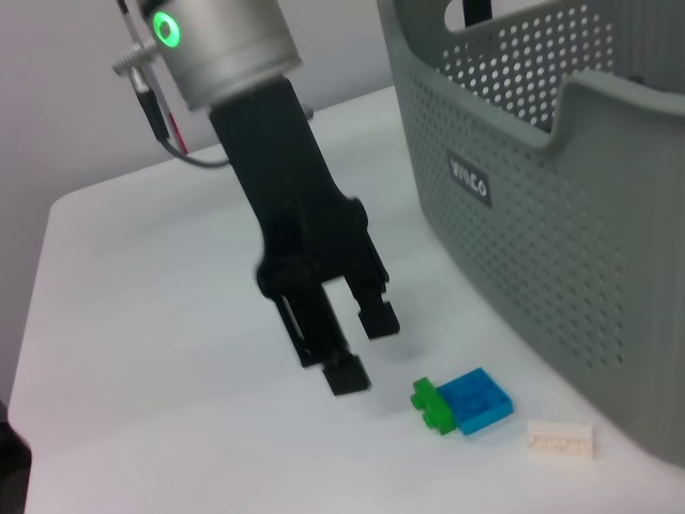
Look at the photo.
### I'd like the distance from the camera to pixel 660,380. No need to be exact.
28 cm

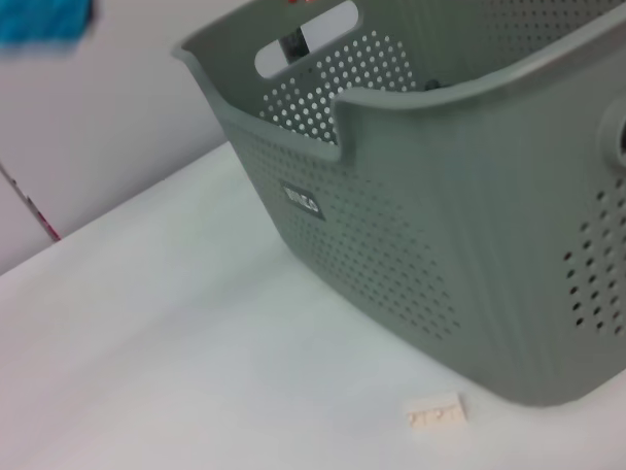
### I'd like the distance from the camera to pixel 395,138. No need to be exact.
25 cm

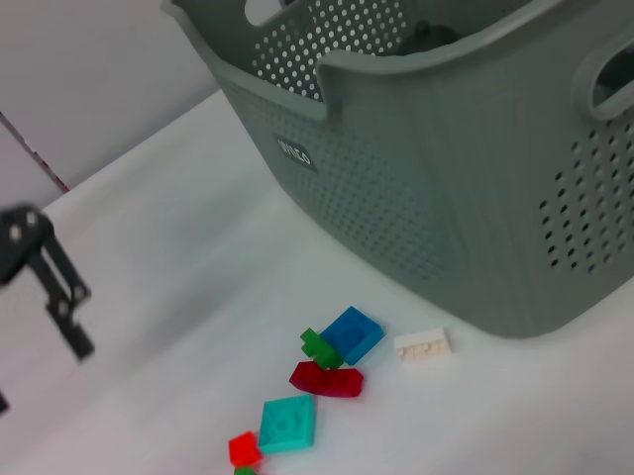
### I'd like the distance from the camera to pixel 452,226. No need to be exact.
29 cm

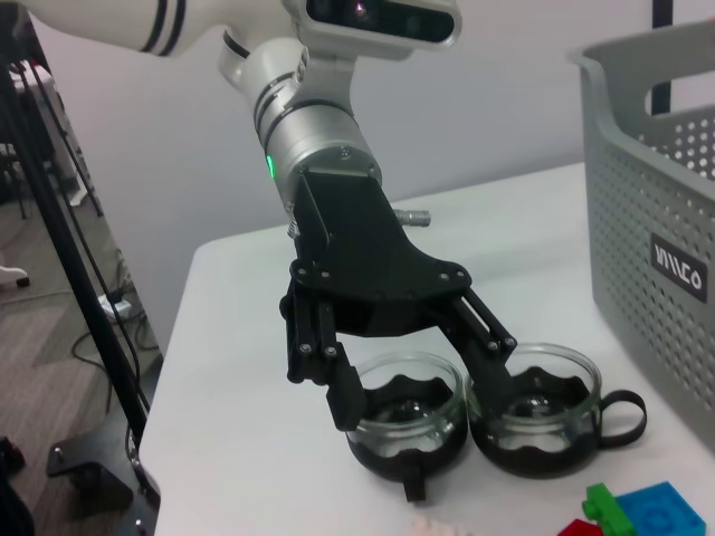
### I'd like the distance from the camera to pixel 552,242. No need to be exact.
62 cm

